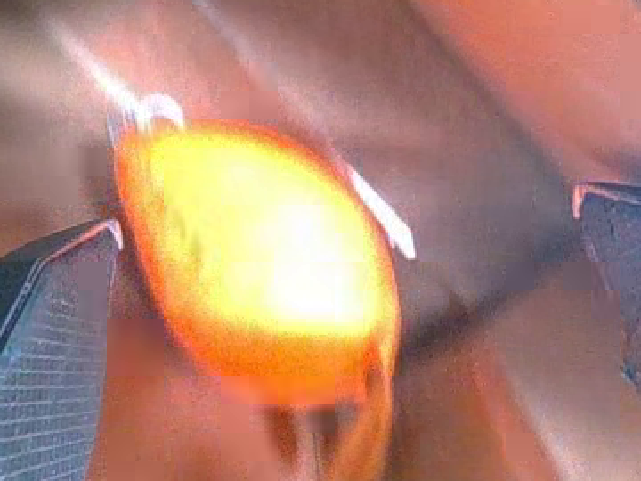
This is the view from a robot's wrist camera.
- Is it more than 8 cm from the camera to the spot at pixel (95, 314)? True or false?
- true
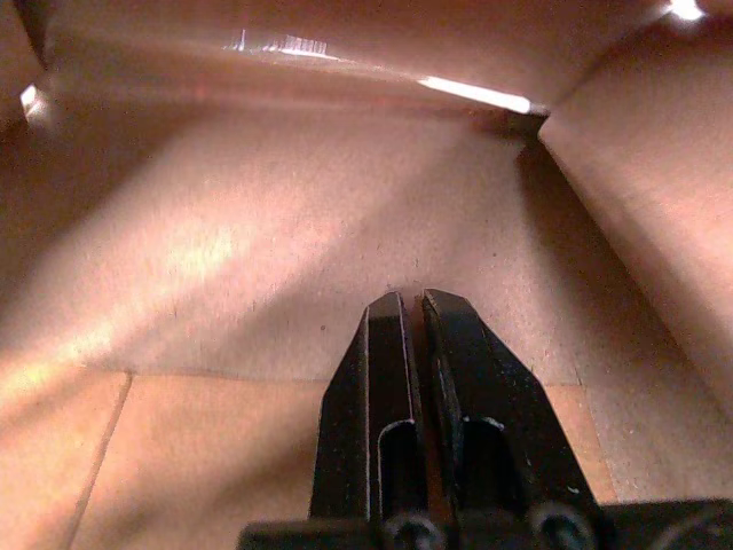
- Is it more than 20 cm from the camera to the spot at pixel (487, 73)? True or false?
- false
